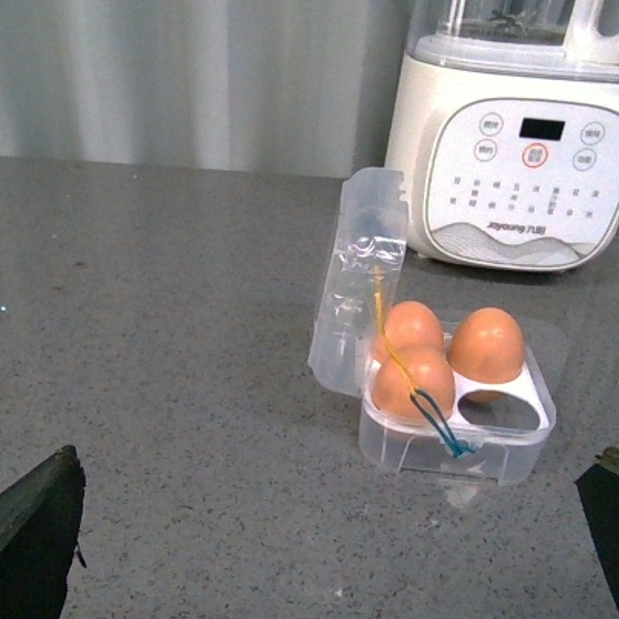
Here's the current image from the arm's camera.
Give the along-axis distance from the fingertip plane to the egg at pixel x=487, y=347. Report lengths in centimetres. 21.5 cm.
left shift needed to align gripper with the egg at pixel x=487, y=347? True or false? false
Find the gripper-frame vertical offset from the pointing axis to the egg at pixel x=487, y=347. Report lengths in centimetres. Down 10.4 cm.
